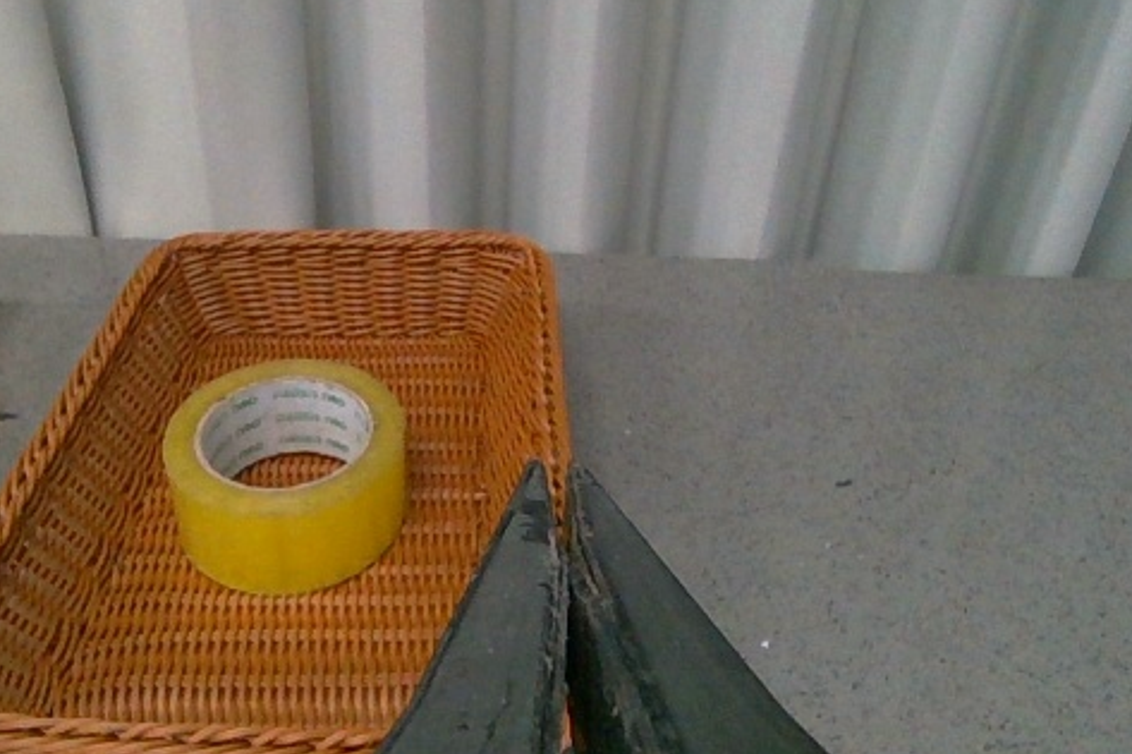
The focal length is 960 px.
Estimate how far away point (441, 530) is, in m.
0.458
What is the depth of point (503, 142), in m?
0.721
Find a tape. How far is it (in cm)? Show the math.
Position in the image: (297, 539)
Edge pixels: (172, 481), (406, 471)
Size in the image = sqrt((406 - 172)^2 + (481 - 471)^2) = 234 px
True size: about 10.3 cm
Depth = focal length * true size / size in the image = 960 * 10.3 / 234 = 42.3 cm
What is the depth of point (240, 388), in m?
0.467
